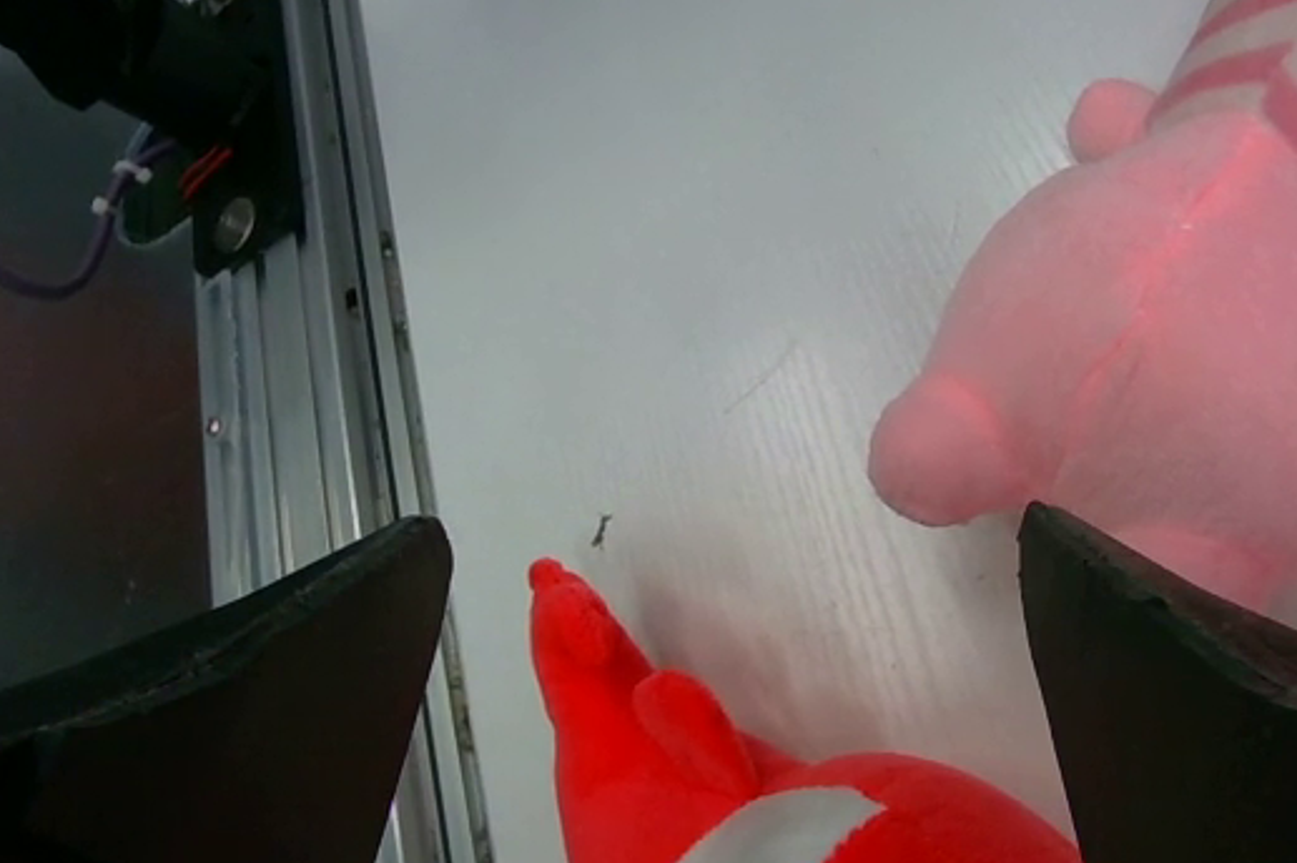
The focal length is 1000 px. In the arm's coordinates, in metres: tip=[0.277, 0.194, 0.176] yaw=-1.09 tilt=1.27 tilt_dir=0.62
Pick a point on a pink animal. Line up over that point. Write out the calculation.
Pink animal: at (1197, 354)
Going straight down, the gripper lands at: (983, 650)
Gap right in the picture ≈ 0.068 m
Gap up in the picture ≈ 0.047 m
Picture right, in the arm's axes = (cos(yaw), sin(yaw)) = (cos(-1.09), sin(-1.09)) = (0.462, -0.887)
Picture up, in the arm's axes = (-sin(yaw), cos(yaw)) = (0.887, 0.462)
Move = gap right × picture right + gap up × picture up = 0.068 × (0.462, -0.887) + 0.047 × (0.887, 0.462) = (0.073, -0.039) m
New position = tip + move = (0.277, 0.194) + (0.073, -0.039) = (0.350, 0.155) m
Length of the move = √(0.073² + (-0.039)²) = 0.083 m
Lined up already (within 0.02 m)? 0.083 ≥ 0.02, so no
